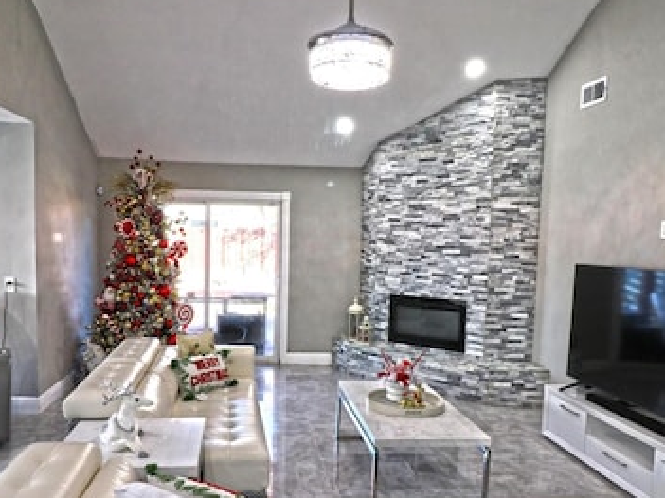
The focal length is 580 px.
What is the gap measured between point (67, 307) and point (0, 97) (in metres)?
2.21

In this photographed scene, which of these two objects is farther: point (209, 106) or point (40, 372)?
point (209, 106)

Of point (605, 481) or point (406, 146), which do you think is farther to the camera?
point (406, 146)

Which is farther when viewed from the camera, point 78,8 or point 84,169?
point 84,169

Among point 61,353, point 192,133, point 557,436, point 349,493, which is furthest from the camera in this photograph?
point 192,133

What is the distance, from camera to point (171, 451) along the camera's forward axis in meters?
2.59

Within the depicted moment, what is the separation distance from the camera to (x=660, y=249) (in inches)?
158

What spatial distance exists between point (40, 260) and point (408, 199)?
144 inches

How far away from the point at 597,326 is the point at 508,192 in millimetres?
1825

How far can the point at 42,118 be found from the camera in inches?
189

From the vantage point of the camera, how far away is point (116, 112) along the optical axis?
5.86 meters

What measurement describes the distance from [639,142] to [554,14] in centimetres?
130

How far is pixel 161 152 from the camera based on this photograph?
22.0 feet

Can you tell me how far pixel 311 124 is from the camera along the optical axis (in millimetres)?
6183

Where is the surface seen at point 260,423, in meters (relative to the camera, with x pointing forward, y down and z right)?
(3.46, 1.06, -0.44)

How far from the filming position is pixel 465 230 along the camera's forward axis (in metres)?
5.78

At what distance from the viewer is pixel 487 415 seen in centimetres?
509

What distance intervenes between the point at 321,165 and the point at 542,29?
2945mm

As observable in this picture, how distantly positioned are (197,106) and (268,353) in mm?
3090

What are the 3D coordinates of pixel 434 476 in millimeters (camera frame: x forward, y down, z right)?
(3736, 1484, 659)

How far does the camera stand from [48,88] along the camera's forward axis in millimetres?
4910

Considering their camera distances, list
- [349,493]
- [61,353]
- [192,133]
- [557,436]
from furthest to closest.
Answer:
[192,133], [61,353], [557,436], [349,493]

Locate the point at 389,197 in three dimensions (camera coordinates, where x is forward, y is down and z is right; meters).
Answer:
(6.59, -0.56, 0.62)
